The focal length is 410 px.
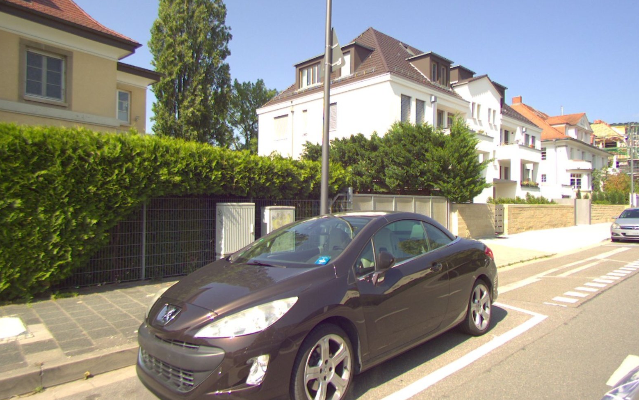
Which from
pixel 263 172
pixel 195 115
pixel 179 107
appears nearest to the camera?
pixel 263 172

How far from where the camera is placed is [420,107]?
2467 cm

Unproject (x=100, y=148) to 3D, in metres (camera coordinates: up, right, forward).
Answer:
(0.79, -3.50, 6.25)

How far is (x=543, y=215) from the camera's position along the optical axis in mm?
21392

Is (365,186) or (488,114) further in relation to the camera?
(488,114)

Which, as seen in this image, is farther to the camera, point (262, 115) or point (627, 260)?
point (262, 115)

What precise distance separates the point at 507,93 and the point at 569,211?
14572mm

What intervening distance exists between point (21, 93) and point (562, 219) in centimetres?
2592

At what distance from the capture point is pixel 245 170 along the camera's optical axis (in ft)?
27.8

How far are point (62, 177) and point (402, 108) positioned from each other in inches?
790

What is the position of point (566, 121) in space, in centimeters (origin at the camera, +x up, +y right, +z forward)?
(897, 2905, 5018)

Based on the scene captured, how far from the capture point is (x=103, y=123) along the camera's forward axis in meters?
14.6

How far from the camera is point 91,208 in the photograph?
6.12 meters

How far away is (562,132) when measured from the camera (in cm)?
4773

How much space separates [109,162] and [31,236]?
1.53m

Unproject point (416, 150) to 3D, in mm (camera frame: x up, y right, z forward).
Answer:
(1751, 3513, 15048)

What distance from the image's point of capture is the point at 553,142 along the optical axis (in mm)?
48300

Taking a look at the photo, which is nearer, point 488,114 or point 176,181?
point 176,181

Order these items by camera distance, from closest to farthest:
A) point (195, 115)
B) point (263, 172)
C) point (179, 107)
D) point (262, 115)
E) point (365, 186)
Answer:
1. point (263, 172)
2. point (365, 186)
3. point (262, 115)
4. point (195, 115)
5. point (179, 107)

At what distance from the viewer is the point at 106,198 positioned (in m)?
6.27

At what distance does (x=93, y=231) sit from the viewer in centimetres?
620

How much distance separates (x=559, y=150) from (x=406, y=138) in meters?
40.5

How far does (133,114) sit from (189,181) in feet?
42.4
